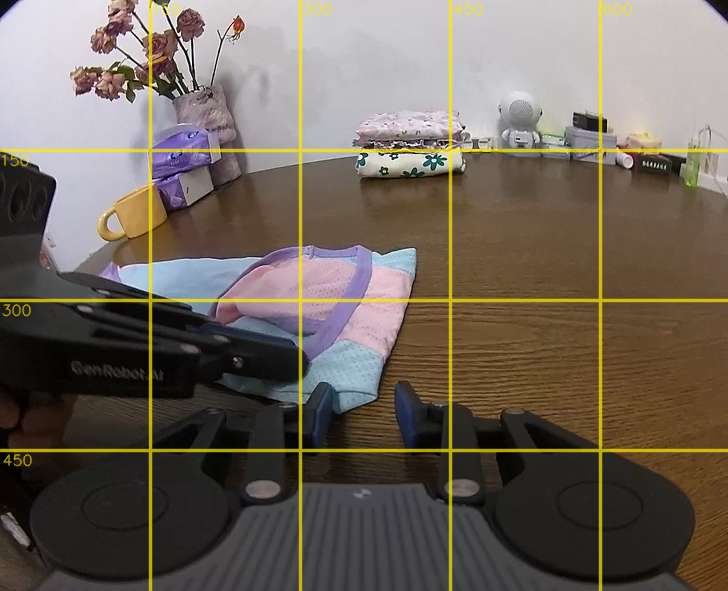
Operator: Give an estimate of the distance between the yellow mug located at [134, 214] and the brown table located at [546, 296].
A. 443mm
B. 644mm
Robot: B
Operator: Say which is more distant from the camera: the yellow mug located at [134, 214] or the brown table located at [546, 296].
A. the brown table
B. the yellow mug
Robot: B
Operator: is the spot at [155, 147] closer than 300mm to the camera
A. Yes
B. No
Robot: B
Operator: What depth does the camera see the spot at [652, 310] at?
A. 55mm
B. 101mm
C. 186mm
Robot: C
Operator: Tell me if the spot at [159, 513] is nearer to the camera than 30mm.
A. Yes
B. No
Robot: B
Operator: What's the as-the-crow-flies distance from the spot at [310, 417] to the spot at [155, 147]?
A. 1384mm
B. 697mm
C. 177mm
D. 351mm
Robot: B
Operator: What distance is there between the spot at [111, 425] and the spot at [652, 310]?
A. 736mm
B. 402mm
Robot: B
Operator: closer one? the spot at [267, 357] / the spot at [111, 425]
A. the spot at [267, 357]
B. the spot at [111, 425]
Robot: A
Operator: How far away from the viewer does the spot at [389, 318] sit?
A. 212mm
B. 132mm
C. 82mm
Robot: A
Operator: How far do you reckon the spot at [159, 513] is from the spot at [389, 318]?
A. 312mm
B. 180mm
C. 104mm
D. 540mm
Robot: B
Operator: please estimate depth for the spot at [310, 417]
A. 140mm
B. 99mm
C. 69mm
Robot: B
